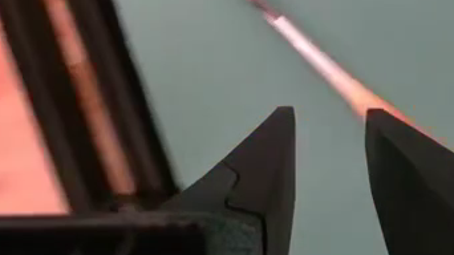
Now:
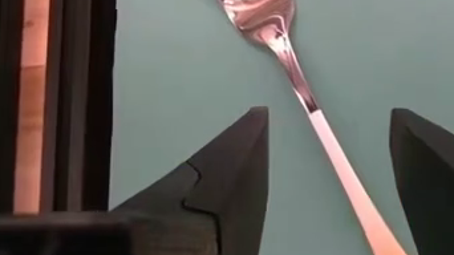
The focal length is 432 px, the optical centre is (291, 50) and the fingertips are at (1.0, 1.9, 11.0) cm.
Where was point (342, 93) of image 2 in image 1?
out of view
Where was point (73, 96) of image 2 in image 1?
[110, 74]
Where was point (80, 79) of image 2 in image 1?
[109, 59]
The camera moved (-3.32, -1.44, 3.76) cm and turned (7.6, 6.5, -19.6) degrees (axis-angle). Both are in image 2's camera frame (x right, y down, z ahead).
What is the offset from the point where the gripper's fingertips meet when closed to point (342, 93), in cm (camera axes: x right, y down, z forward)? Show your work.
Same point in image 1: out of view, so can't triangulate
Depth by eye: about 14.6 cm
Right of the camera = (x - centre x) * depth / focal length = (342 - 291) * 14.6 / 432 = 1.7 cm
Down from the camera = (y - centre y) * depth / focal length = (93 - 50) * 14.6 / 432 = 1.5 cm
From the fingertips = (right, down, depth) - fingertips = (1.7, 1.5, 14.6) - (1.0, 1.9, 11.0) = (0.7, -0.4, 3.6) cm
Would closing now pinch that exact spot? no
